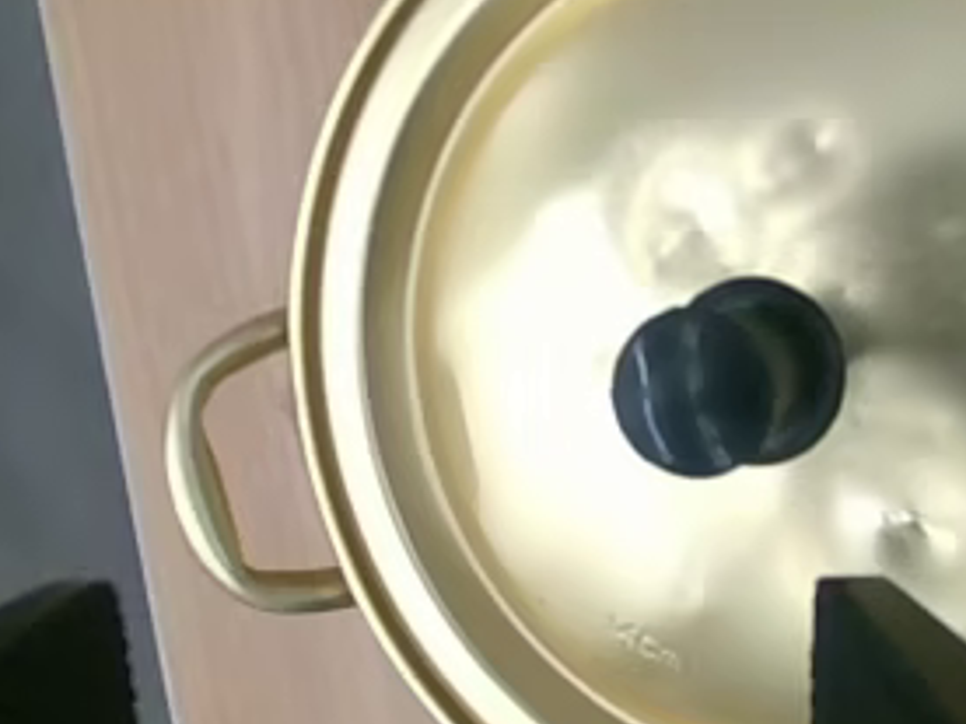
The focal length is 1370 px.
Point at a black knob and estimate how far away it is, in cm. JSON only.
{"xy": [729, 386], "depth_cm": 17.8}
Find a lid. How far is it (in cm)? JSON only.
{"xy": [838, 327], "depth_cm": 20.1}
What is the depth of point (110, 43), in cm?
36.3
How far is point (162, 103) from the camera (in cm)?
35.6
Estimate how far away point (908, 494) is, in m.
0.199
